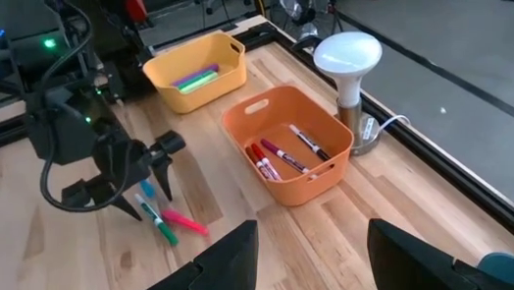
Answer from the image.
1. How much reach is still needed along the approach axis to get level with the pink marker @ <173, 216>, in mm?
348
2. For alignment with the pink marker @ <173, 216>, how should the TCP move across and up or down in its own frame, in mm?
190 to the left, 177 down
